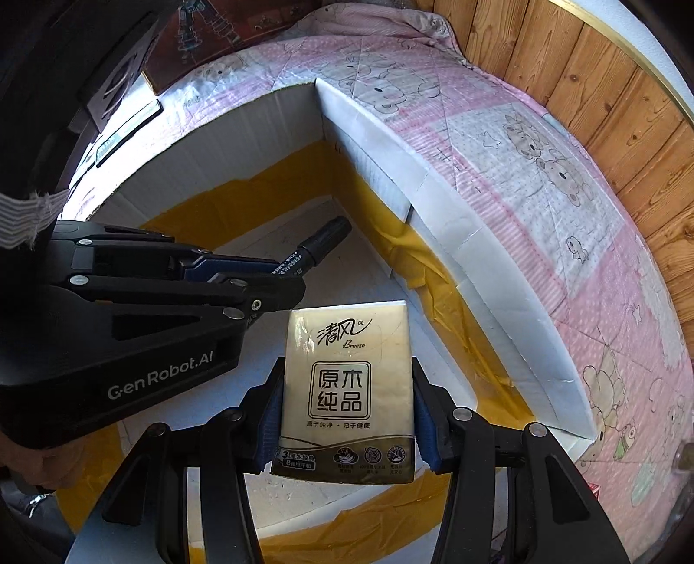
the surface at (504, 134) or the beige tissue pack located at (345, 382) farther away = The surface at (504, 134).
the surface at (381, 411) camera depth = 87mm.
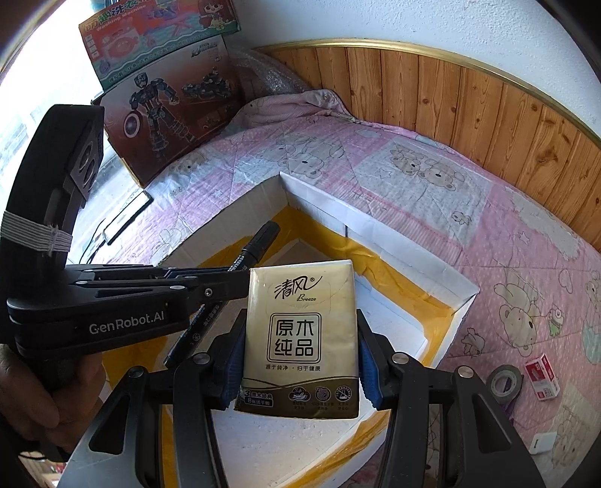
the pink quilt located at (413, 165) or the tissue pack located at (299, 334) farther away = The pink quilt.
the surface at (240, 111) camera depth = 596mm.
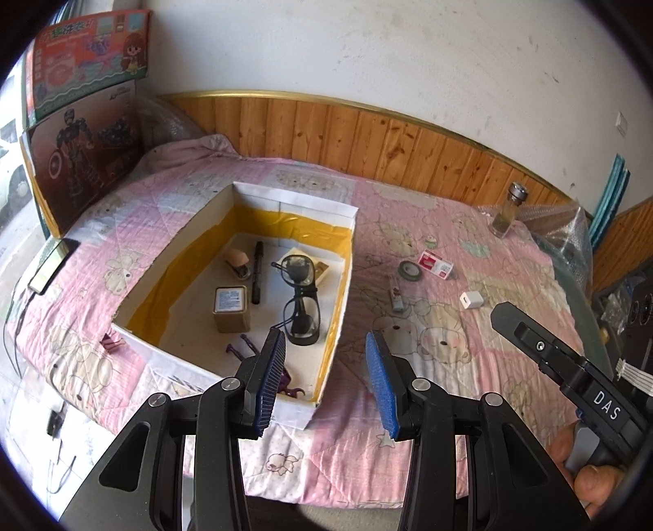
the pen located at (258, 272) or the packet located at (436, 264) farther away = The packet.
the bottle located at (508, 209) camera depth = 611mm.
